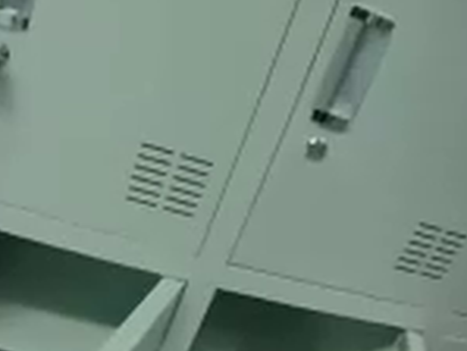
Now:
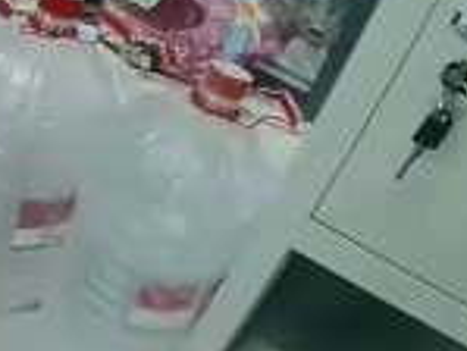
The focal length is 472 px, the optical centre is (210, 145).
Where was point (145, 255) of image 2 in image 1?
out of view
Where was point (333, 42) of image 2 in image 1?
hidden
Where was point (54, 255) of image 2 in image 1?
out of view
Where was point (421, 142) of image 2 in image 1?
out of view
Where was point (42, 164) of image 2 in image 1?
out of view
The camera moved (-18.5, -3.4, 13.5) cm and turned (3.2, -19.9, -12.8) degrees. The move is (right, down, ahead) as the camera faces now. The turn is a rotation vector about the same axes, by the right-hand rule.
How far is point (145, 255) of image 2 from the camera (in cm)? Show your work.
Match in image 1: out of view, so can't triangulate
Depth by eye ≈ 60.9 cm
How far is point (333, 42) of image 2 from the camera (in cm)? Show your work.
Match in image 1: hidden, so can't triangulate
Depth by eye ≈ 108.1 cm
